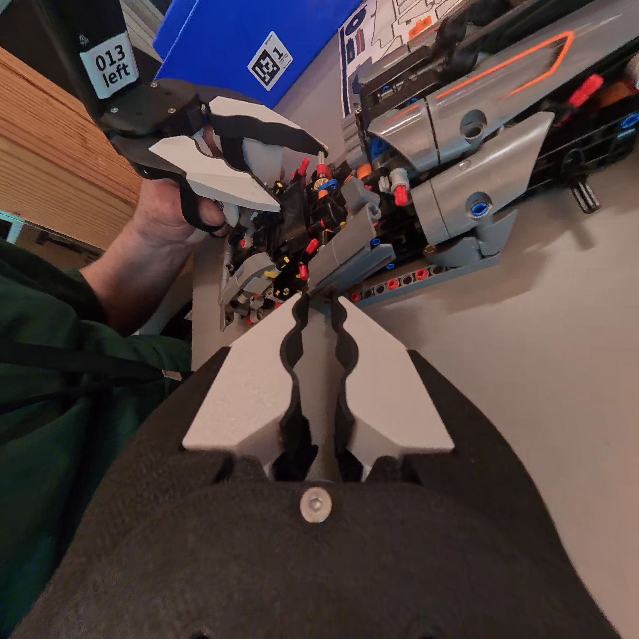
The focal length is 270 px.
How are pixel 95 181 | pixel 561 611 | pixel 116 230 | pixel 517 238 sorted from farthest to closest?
1. pixel 116 230
2. pixel 95 181
3. pixel 517 238
4. pixel 561 611

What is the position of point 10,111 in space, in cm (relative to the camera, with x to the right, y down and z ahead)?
(-43.8, -29.4, 37.9)

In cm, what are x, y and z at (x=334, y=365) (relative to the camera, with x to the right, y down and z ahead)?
(0.9, 2.9, 16.9)

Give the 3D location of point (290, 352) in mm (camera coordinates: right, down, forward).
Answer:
(-11, 12, 99)

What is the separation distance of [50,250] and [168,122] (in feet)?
9.905

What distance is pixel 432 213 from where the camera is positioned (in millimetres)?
104

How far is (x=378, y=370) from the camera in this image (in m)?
0.085

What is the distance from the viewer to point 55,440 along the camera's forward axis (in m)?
0.170

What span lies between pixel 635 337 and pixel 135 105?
31.5 cm

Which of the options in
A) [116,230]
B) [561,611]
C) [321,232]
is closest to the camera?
[561,611]

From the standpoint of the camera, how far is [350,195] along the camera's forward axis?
121 mm

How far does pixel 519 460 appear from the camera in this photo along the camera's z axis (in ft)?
0.199

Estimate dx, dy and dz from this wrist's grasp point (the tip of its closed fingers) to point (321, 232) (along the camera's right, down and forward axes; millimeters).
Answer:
(1, -35, 0)

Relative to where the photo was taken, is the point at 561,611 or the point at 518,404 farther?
the point at 518,404

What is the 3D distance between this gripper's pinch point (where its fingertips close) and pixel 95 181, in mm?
527

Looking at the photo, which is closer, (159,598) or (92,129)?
(159,598)

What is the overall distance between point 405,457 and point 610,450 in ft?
0.274

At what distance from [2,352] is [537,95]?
292 mm

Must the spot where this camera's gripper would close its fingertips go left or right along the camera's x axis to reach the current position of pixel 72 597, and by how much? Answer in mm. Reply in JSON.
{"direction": "left", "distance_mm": 39}

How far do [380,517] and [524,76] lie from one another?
13.1 centimetres

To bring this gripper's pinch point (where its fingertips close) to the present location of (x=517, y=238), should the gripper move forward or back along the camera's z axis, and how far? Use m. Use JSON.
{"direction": "back", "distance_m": 0.028}

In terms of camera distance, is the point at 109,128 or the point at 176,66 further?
the point at 176,66

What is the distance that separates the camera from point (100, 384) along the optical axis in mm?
205

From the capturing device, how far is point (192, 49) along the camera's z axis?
0.837 ft

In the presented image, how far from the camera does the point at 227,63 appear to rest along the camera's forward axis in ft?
0.894

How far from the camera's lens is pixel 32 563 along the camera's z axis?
0.146 m

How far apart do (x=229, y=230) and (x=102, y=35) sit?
0.141 meters
